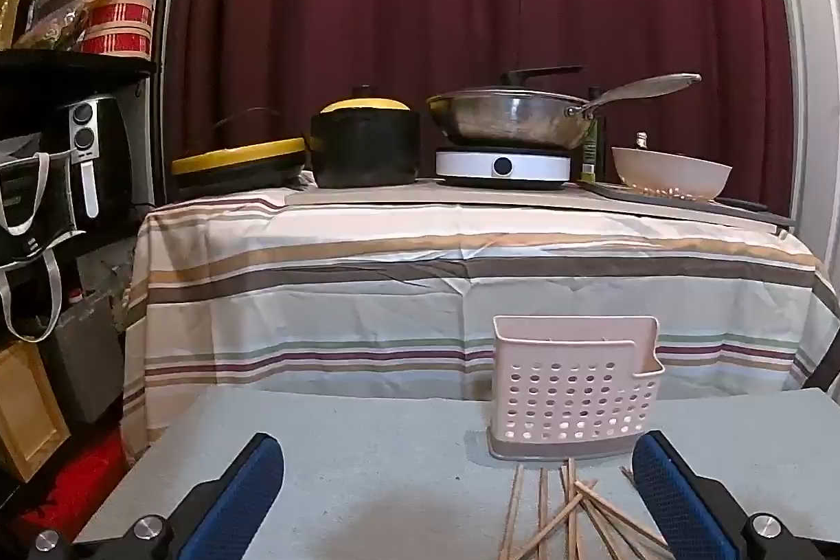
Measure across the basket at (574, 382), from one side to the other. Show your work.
Real size: about 15.5 cm
Edge pixels: (575, 457), (576, 317)
Size in pixels = sqrt((576 - 575)^2 + (457 - 317)^2) = 140 px
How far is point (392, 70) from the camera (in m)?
0.955
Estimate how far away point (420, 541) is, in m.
0.336
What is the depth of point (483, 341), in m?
0.628
